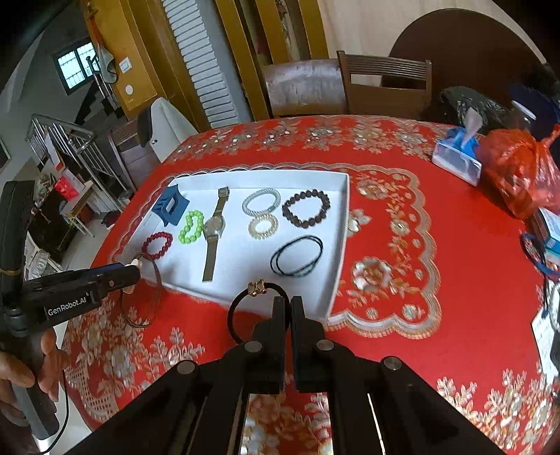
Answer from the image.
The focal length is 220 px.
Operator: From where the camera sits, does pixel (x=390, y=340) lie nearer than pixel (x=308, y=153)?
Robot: yes
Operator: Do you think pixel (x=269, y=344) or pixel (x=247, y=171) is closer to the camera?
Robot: pixel (x=269, y=344)
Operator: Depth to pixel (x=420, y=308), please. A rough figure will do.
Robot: 19 centimeters
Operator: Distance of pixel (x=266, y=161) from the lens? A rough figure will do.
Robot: 40 centimeters
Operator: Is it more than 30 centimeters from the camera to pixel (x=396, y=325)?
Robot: no
